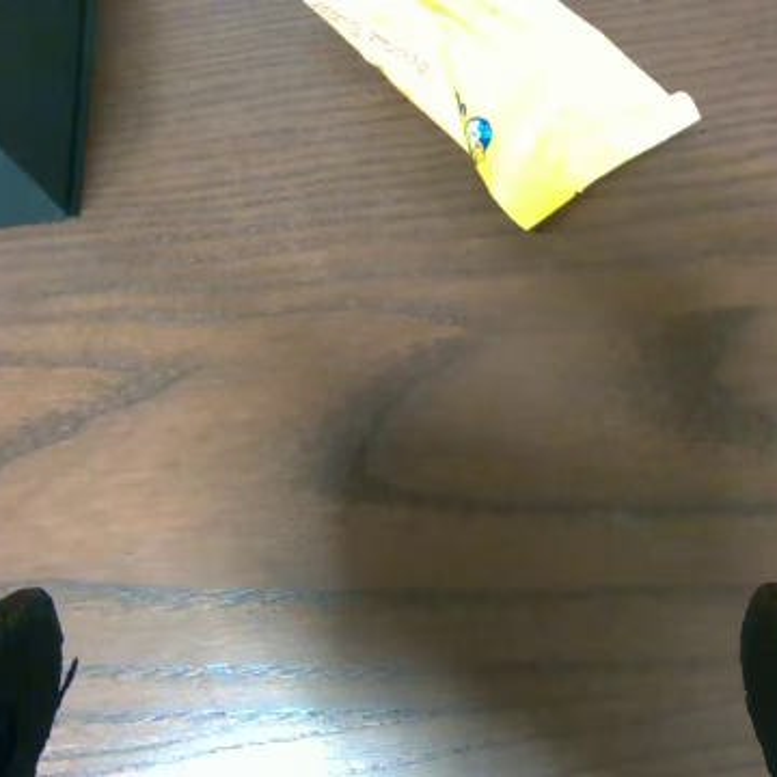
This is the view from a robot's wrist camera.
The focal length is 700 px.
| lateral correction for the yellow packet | Right. |
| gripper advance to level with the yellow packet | 5 in. |
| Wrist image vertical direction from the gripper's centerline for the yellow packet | Up. |
